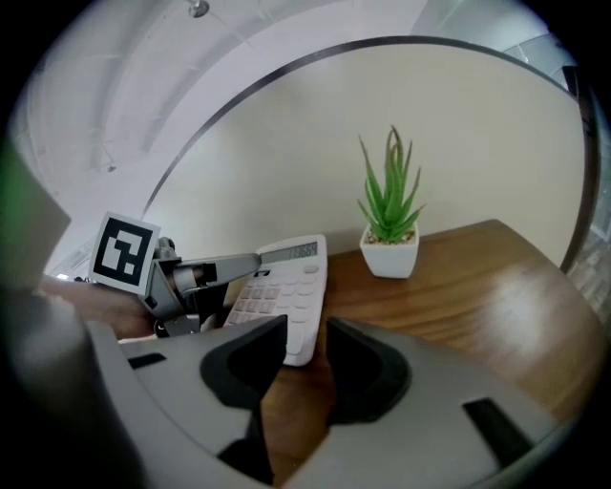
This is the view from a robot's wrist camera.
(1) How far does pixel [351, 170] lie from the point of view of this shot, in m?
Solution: 0.154
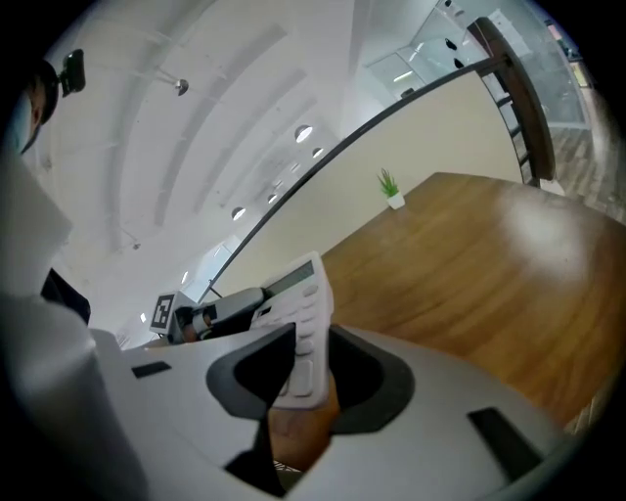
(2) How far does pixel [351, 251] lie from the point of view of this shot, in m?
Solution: 0.449
